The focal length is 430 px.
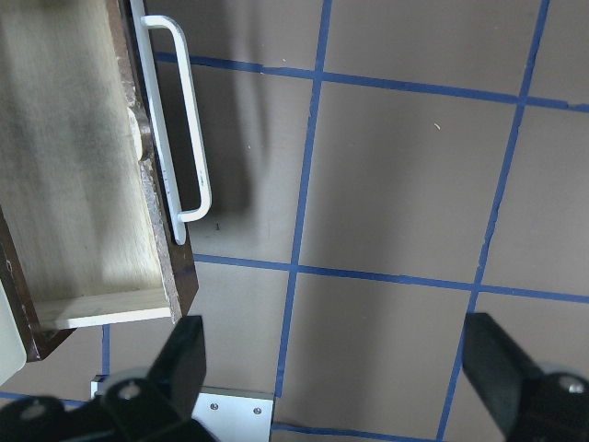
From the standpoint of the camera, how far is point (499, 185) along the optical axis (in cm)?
52.3

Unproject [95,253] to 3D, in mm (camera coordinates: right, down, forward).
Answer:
(-200, 33, 416)

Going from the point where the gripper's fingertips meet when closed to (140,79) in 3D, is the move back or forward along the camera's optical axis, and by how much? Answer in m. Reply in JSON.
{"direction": "forward", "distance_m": 0.162}

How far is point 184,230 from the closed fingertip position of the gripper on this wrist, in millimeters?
248

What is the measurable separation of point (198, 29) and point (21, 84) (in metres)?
0.188

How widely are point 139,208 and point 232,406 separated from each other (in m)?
0.322

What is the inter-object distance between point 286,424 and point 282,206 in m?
0.316

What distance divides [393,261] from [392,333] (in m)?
0.102

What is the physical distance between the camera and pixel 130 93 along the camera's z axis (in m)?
0.315

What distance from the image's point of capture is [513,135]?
0.506m

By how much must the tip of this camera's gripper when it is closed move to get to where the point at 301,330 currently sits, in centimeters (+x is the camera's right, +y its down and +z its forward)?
(-1.2, 10.8, 41.2)

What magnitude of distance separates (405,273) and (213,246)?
245 millimetres

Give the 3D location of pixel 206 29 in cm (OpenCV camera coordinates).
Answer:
(-10.5, -20.9, 47.4)

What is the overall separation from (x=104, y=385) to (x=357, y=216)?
0.406 metres

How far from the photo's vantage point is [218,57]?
0.482 meters

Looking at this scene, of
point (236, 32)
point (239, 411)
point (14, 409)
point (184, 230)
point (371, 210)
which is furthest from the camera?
point (239, 411)

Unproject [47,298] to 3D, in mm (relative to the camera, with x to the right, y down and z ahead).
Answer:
(-250, 78, 421)

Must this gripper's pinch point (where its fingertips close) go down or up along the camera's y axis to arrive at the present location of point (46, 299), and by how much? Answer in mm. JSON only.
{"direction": "down", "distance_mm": 40}

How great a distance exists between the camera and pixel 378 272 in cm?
55.0

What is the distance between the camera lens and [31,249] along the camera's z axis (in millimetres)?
408

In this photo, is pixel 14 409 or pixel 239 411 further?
pixel 239 411

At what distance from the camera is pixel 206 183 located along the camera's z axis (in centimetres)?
36.8

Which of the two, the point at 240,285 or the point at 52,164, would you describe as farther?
the point at 240,285

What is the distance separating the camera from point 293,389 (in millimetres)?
593

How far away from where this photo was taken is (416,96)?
1.618 ft

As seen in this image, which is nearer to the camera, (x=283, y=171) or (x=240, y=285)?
(x=283, y=171)

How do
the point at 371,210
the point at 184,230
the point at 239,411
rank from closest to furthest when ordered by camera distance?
the point at 184,230 → the point at 371,210 → the point at 239,411
